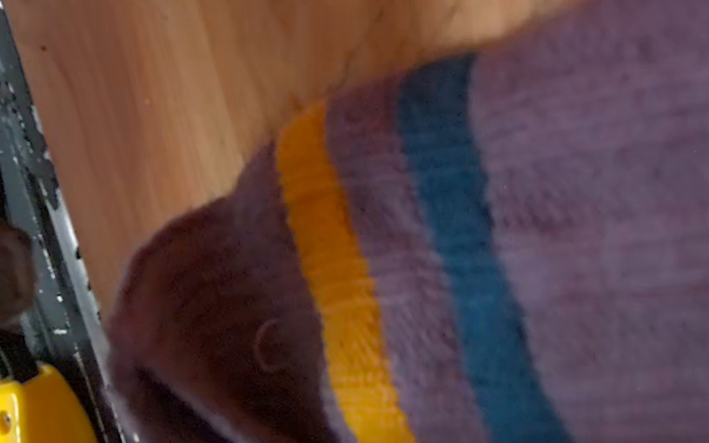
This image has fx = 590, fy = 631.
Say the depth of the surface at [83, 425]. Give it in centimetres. 15.9 centimetres.
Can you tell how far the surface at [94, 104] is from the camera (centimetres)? 11.3 centimetres.
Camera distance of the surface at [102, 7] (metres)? 0.102 metres.
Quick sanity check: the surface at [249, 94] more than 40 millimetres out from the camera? Yes.
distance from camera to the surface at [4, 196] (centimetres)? 15.8 centimetres.
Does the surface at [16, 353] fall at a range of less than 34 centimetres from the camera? Yes.
